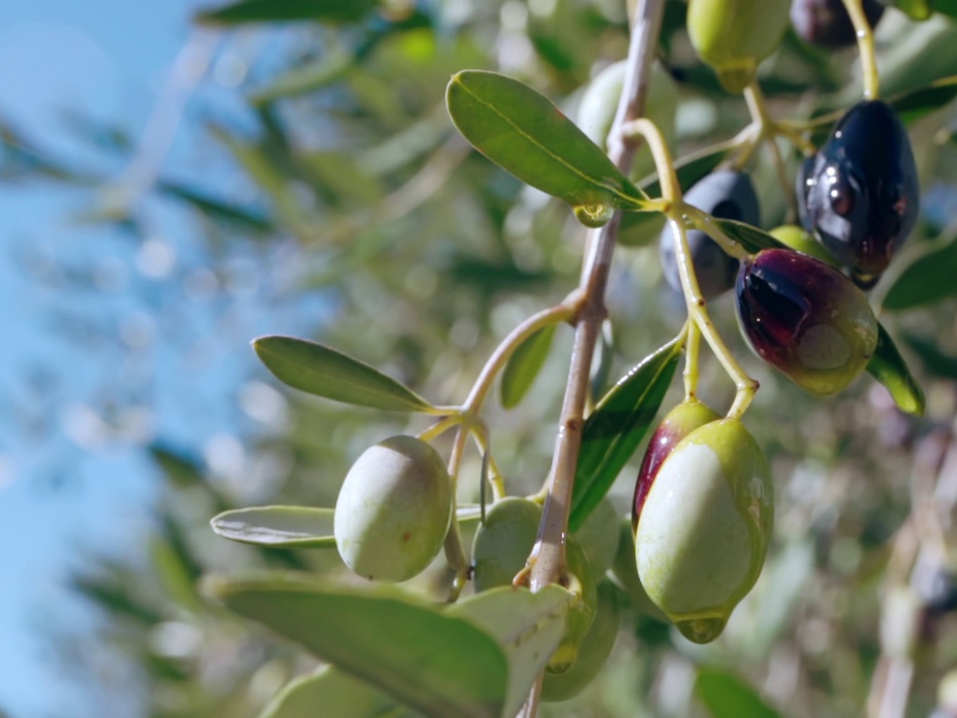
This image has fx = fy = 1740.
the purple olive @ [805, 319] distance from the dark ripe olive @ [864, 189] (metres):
0.033
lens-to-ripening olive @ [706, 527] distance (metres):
0.176
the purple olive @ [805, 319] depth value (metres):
0.190
